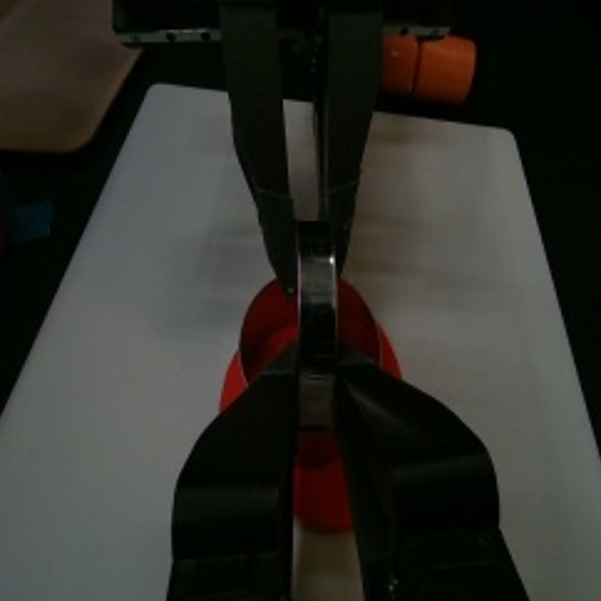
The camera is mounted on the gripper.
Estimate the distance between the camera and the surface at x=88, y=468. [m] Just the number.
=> 0.162
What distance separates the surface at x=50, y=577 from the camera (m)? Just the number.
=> 0.144
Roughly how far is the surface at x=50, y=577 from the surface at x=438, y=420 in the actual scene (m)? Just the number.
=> 0.149
